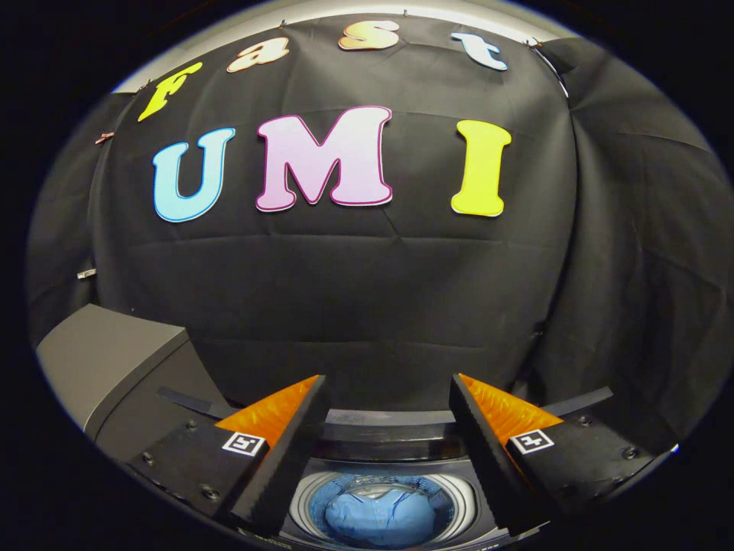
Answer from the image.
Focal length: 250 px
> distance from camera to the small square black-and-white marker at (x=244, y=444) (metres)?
0.061
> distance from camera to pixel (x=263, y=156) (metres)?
0.494
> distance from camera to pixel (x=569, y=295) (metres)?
0.563
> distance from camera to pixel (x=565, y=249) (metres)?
0.542
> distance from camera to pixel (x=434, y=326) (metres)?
0.597
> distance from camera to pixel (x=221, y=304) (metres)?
0.589
